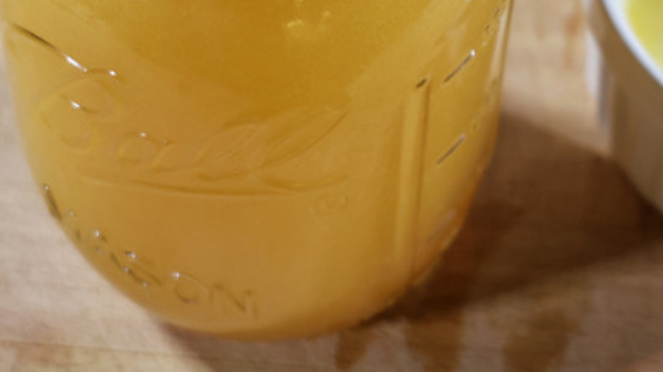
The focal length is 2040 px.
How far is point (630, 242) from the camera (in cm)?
35.1
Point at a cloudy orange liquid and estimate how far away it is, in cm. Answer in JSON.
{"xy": [259, 95], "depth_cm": 28.3}
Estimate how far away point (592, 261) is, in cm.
34.8
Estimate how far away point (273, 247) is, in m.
0.31
